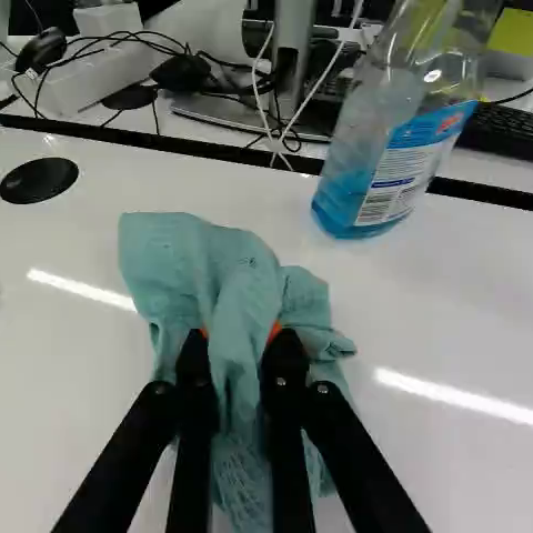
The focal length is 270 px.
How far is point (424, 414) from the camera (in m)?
0.175
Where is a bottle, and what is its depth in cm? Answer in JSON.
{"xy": [414, 89], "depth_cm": 16.6}
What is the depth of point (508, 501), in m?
0.147
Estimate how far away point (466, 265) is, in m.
0.244
